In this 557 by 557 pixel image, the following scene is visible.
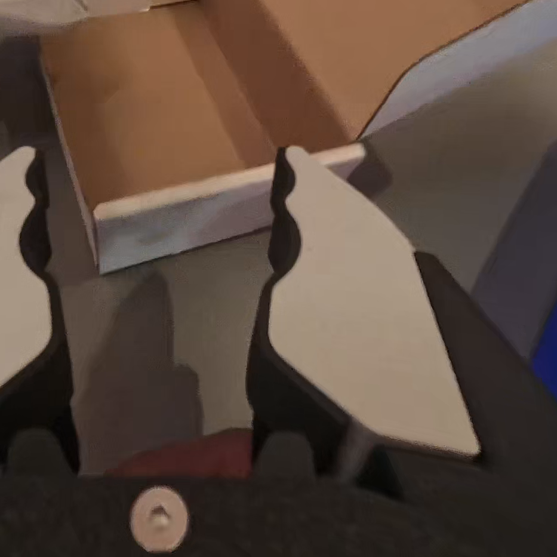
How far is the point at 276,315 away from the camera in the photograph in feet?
0.266

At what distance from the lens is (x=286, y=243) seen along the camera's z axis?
0.101 meters

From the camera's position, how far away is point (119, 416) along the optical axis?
180 millimetres

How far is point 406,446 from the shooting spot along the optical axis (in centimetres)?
7.0

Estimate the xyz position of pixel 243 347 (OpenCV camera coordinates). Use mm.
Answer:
(-16, 26, 204)

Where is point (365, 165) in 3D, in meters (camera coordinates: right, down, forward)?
(0.042, -0.059, 0.255)

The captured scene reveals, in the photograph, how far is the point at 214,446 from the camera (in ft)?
0.612

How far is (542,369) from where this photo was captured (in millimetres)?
227

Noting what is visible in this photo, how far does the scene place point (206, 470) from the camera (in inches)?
7.13

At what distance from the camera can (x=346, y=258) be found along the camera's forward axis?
9.4 cm

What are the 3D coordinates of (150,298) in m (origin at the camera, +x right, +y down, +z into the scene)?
(-0.054, 0.008, 0.198)

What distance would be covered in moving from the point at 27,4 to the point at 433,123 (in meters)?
0.217

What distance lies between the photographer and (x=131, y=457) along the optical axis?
0.177 m
